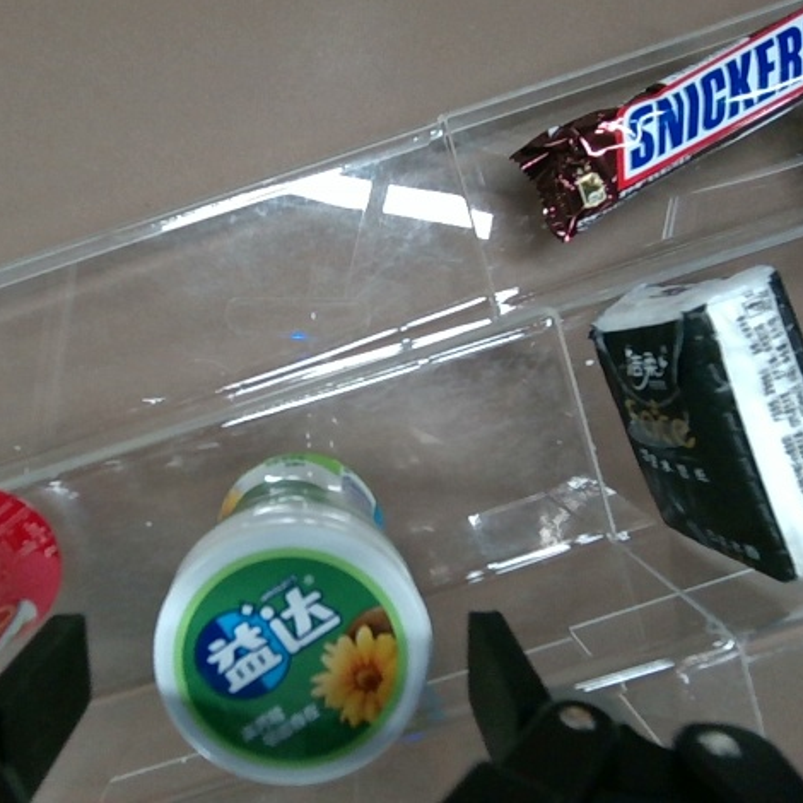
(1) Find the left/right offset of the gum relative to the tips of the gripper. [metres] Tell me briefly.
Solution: About 0.004 metres to the right, I think.
